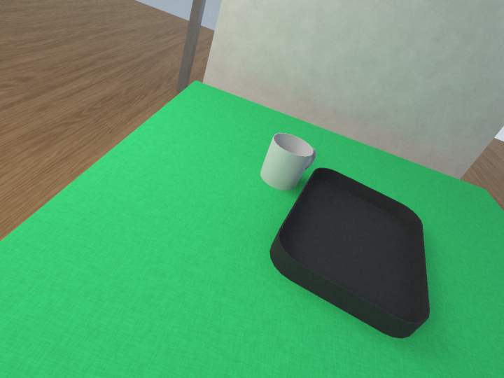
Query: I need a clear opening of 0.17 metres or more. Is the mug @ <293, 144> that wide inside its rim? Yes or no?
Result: no
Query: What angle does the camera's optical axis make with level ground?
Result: around 33°
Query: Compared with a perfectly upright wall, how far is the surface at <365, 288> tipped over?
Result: around 90°
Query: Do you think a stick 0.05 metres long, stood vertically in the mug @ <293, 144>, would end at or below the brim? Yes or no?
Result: yes
